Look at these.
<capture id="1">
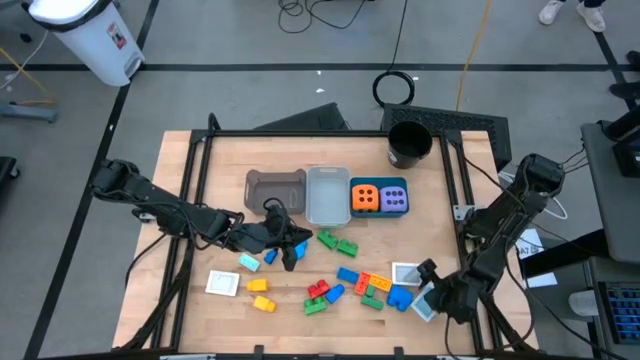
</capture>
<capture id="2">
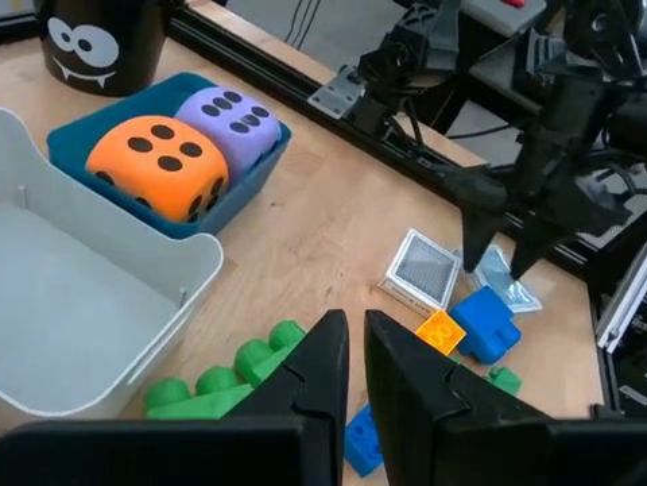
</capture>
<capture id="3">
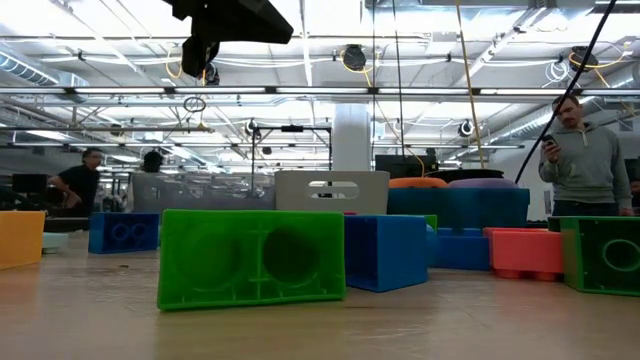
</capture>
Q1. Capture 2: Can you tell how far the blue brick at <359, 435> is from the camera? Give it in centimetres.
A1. Roughly 29.1 cm.

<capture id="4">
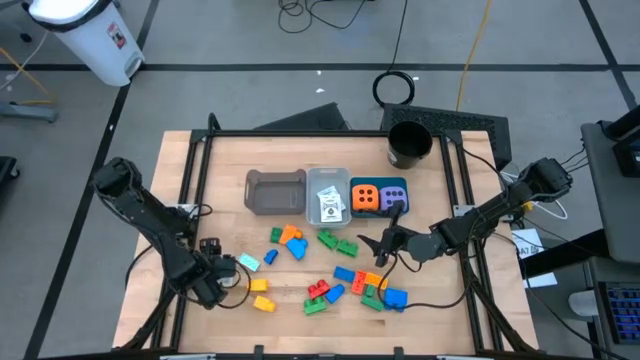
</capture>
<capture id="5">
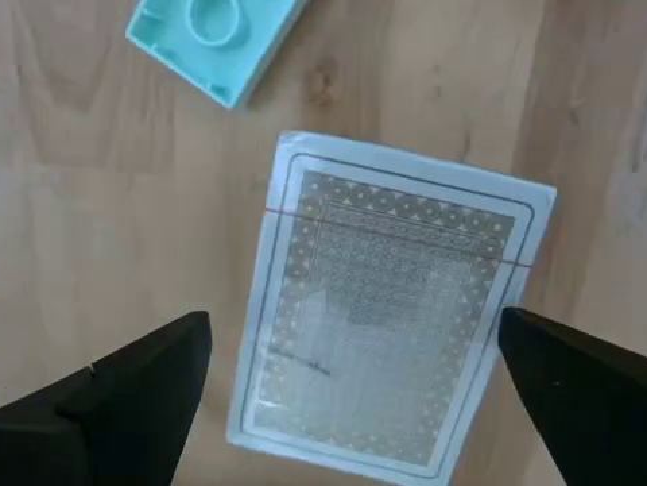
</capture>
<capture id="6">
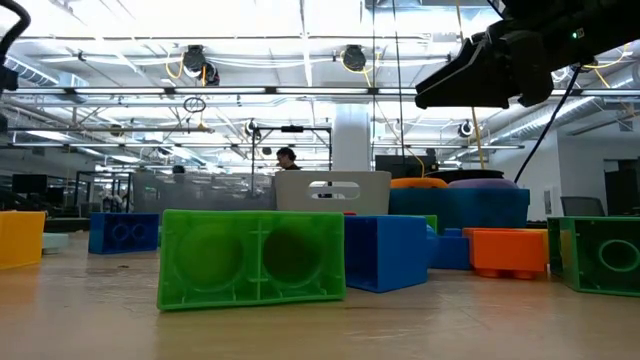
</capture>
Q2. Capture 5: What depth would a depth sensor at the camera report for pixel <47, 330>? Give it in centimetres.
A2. Roughly 15.8 cm.

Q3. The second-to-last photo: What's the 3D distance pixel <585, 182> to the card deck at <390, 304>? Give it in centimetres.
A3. Roughly 6.6 cm.

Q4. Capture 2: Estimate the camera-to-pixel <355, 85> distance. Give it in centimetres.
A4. Roughly 65.3 cm.

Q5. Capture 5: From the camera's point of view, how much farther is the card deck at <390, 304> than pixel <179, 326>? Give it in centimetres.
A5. Roughly 2.3 cm.

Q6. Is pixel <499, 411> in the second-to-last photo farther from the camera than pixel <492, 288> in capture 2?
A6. Nope.

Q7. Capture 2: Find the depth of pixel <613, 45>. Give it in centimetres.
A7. Roughly 35.9 cm.

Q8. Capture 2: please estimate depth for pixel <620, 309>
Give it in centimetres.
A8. Roughly 51.1 cm.

